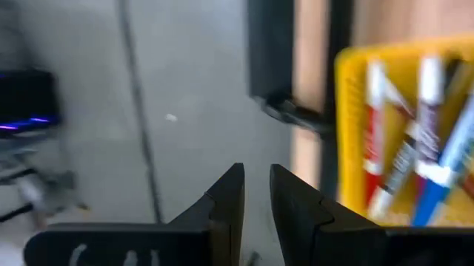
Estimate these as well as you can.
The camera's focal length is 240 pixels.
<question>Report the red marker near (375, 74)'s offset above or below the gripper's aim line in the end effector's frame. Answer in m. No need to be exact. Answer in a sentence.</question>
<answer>The gripper's vertical error to the red marker near (375, 74), expressed in its own frame, is 0.04m up.</answer>
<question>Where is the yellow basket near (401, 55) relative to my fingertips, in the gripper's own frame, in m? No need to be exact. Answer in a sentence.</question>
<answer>The fingertips will meet the yellow basket near (401, 55) after a gripper-frame move of 0.08m right, 0.05m up and 0.05m forward.</answer>
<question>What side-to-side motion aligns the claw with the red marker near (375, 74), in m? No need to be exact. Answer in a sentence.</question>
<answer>With respect to the gripper tips, the lateral displacement of the red marker near (375, 74) is 0.08m right.</answer>
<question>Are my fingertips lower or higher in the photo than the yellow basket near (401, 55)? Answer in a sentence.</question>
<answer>In the photo, the fingertips appear lower than the yellow basket near (401, 55).</answer>
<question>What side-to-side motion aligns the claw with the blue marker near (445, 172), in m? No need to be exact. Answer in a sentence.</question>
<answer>With respect to the gripper tips, the lateral displacement of the blue marker near (445, 172) is 0.13m right.</answer>
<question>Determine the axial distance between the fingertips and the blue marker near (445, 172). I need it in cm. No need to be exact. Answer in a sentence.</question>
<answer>The approach-axis offset between the TCP and the blue marker near (445, 172) is 5cm.</answer>
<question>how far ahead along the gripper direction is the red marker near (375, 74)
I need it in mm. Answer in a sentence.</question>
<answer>The fingertips would come level with the red marker near (375, 74) after a forward move of 56mm.</answer>
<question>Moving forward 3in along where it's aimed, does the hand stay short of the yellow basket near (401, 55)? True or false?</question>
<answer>False.</answer>
